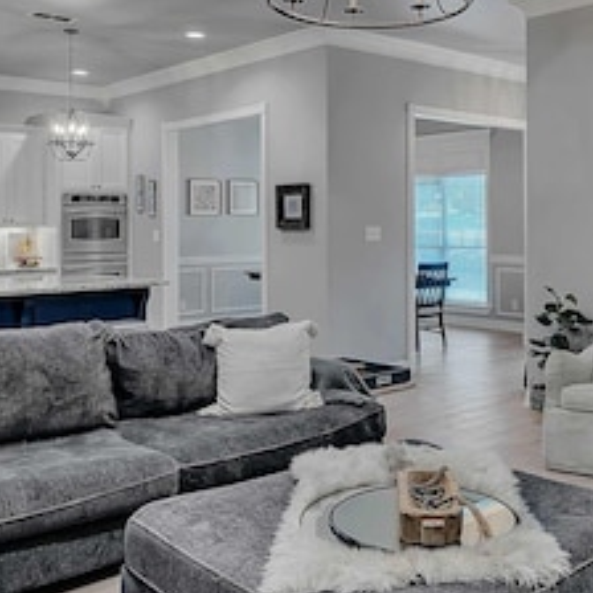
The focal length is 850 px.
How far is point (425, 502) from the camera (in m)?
2.288
